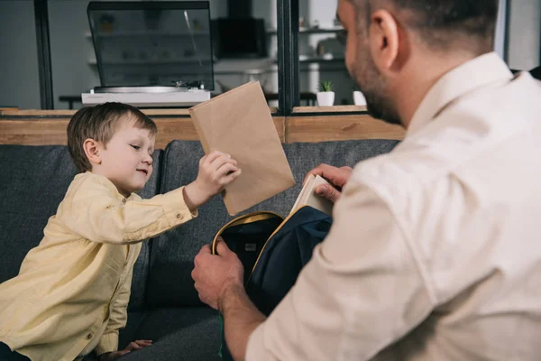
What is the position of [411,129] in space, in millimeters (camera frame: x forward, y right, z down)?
(746, 191, -69)

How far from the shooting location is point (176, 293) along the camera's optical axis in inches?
70.1

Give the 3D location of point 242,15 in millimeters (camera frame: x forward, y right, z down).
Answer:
(7699, -397, -2302)

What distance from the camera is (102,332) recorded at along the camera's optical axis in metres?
1.46

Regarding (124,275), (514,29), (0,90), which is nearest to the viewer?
(124,275)

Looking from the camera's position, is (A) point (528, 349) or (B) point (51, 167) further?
(B) point (51, 167)

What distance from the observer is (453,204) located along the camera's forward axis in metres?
0.57

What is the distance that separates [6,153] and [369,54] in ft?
5.57

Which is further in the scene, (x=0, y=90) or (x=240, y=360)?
(x=0, y=90)

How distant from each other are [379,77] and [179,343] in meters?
0.96

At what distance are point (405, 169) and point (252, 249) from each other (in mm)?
718

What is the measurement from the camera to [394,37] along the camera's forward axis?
73 centimetres

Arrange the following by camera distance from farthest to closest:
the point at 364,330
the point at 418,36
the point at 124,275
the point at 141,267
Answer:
the point at 141,267, the point at 124,275, the point at 418,36, the point at 364,330

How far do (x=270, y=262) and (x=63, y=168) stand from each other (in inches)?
47.7

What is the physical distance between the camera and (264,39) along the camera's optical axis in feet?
25.1

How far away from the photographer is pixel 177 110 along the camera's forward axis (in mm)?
2324

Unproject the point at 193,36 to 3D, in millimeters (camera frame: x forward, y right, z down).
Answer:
(5391, -755, -1409)

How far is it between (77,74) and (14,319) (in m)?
6.82

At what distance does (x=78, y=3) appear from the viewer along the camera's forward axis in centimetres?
760

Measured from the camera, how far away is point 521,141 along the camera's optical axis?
0.62m

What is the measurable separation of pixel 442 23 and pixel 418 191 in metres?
0.26

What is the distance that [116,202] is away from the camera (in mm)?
1332
